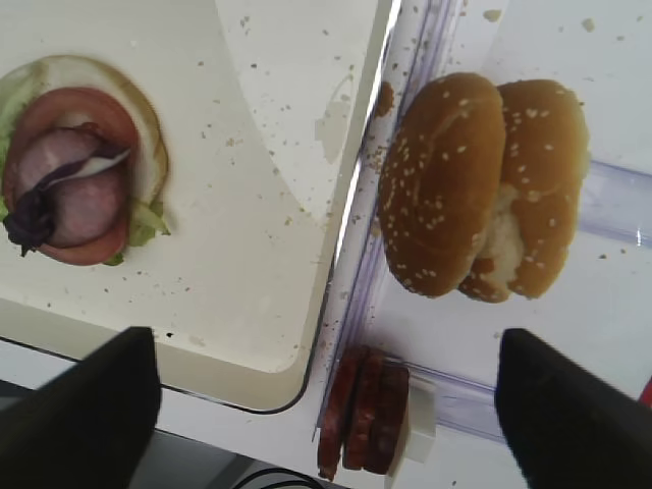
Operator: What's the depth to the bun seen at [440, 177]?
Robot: Looks like 0.164 m.
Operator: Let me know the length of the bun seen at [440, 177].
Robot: Probably 0.080 m.
